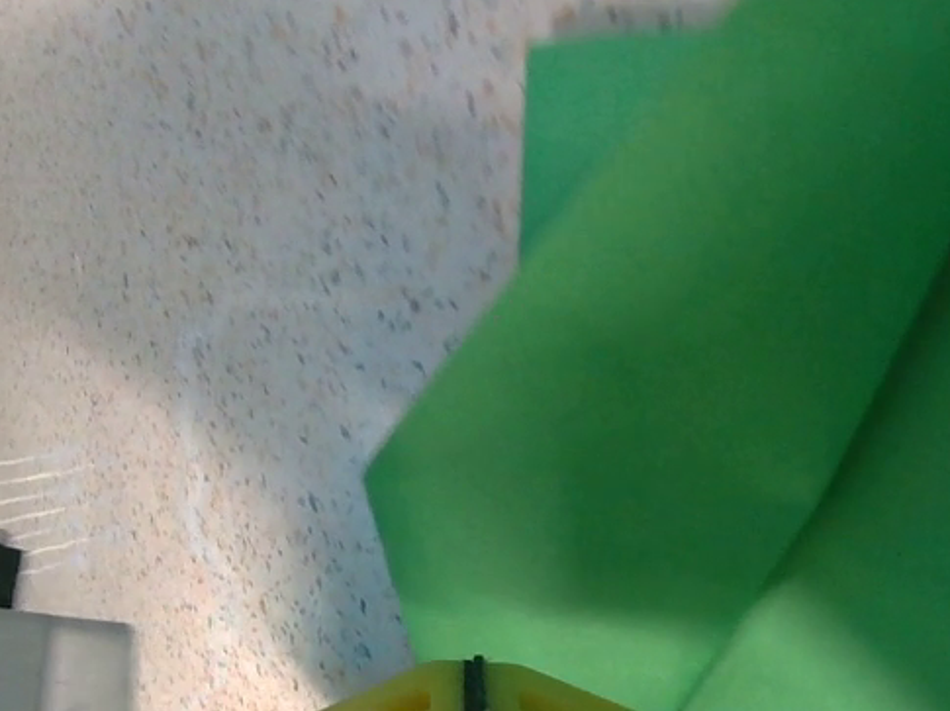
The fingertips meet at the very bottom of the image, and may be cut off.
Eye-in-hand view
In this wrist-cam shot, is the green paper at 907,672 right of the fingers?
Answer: Yes
